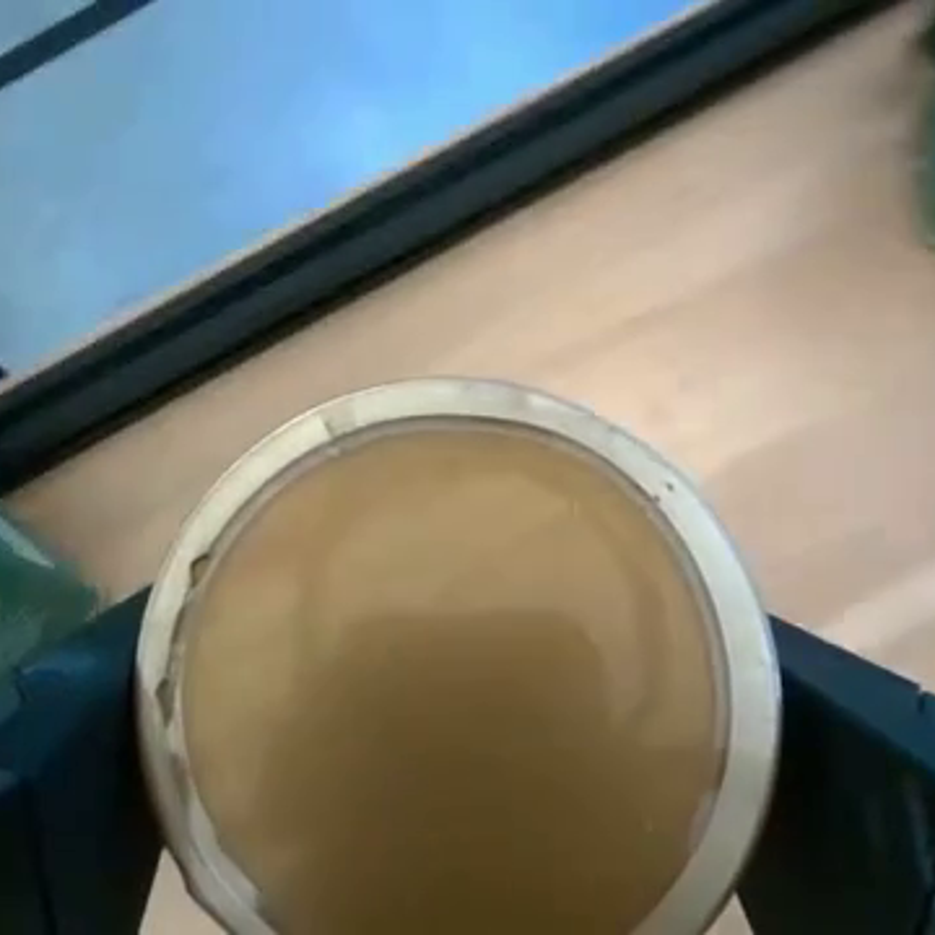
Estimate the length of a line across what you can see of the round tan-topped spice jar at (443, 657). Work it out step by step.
Actual size ≈ 5.8 cm
Endpoints: (138, 657), (772, 657)
Apparent size = 772 - 138 = 634 px
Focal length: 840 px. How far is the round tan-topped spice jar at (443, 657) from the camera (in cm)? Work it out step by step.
Depth = focal length * actual size / apparent size = 840 * 5.8 / 634 = 7.7 cm
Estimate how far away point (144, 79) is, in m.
1.389
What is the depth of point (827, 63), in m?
0.261
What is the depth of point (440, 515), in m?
0.080
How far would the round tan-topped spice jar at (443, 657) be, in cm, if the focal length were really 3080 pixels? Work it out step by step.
Depth = focal length * actual size / apparent size = 3080 * 5.8 / 634 = 28.2 cm
